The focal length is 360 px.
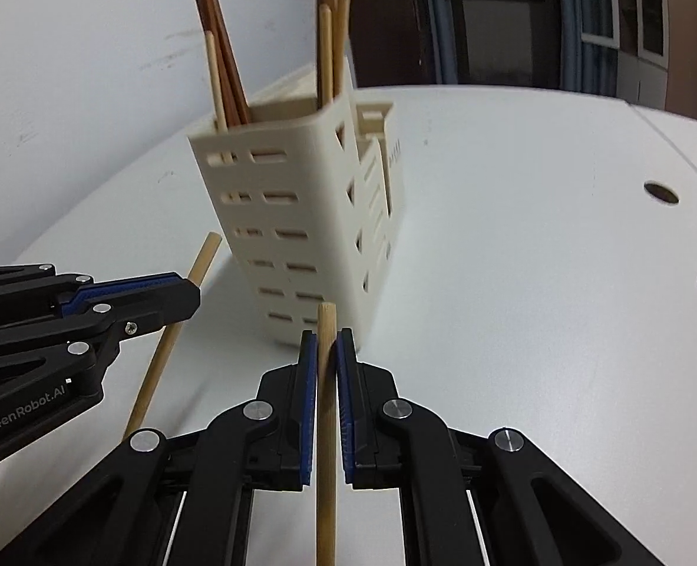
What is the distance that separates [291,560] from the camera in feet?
0.50

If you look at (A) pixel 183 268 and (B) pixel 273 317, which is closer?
(B) pixel 273 317

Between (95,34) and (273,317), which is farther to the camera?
(95,34)

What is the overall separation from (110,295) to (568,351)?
10.98 inches

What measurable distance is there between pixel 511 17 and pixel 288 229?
3.56m

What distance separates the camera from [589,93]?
86.88 inches

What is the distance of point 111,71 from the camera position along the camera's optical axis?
25.38 inches

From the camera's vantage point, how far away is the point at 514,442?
0.227 feet

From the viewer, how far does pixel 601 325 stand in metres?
0.23

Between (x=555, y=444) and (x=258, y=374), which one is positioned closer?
(x=555, y=444)

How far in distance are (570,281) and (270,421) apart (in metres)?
0.29

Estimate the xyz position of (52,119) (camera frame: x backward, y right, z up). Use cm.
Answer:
(-53.5, -65.1, 34.9)

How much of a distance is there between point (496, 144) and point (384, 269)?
13.14 inches

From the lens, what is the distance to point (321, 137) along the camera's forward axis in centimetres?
15.4

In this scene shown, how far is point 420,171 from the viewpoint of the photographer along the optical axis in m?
0.45

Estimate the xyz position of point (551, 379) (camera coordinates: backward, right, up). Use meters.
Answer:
(-0.214, 0.139, -0.068)

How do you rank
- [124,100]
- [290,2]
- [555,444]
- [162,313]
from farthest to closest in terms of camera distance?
1. [290,2]
2. [124,100]
3. [555,444]
4. [162,313]

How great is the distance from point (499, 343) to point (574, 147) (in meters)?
0.40

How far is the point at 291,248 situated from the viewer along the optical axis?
7.78 inches

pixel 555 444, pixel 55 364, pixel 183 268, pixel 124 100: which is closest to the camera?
pixel 55 364

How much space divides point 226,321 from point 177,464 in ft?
0.80

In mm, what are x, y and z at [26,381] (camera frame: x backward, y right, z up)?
(-63, -82, -28)

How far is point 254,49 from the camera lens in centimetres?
114.2
